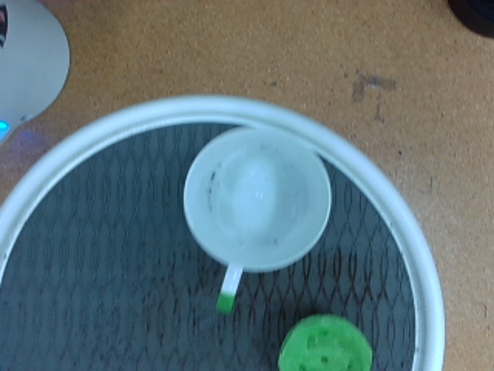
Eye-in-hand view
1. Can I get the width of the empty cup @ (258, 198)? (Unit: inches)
2.8
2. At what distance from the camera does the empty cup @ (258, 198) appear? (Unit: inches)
11.8
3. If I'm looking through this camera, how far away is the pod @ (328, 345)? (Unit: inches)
10.8
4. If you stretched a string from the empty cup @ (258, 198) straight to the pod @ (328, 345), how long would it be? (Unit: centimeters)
9.6
